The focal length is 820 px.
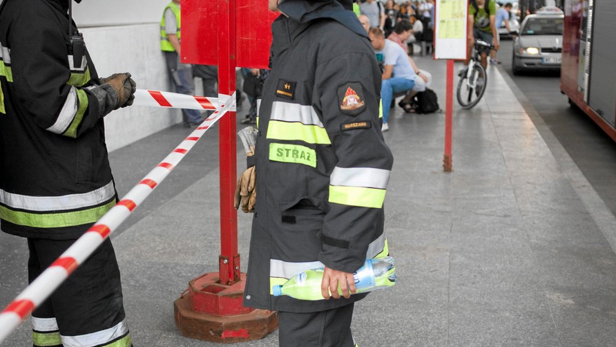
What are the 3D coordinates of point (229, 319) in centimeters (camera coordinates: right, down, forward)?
(-41, 76, 424)

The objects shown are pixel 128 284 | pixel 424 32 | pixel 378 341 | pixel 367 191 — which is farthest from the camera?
pixel 424 32

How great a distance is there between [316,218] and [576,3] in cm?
1155

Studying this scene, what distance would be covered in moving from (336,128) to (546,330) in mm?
2422

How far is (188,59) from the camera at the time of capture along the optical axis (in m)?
4.42

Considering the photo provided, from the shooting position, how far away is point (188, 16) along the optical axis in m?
4.33

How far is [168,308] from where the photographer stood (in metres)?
4.76

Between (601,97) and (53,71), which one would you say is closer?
(53,71)

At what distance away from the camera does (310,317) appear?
110 inches

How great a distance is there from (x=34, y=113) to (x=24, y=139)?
222 millimetres

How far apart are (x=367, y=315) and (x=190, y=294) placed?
102 cm

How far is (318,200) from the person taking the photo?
2.73 m

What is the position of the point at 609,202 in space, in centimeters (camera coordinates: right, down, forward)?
(280, 27, 759)

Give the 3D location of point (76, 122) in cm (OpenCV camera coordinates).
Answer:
(-91, -20, 321)

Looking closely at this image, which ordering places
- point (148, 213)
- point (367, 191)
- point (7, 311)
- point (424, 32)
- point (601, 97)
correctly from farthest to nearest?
point (424, 32)
point (601, 97)
point (148, 213)
point (367, 191)
point (7, 311)

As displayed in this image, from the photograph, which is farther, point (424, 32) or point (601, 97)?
point (424, 32)

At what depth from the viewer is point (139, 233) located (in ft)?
20.6

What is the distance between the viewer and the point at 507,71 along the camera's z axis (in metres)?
21.7

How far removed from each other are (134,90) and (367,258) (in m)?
1.44

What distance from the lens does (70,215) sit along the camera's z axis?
11.0 ft

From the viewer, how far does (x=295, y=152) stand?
2.72m

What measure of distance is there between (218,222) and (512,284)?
2460mm

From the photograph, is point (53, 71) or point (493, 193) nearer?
point (53, 71)
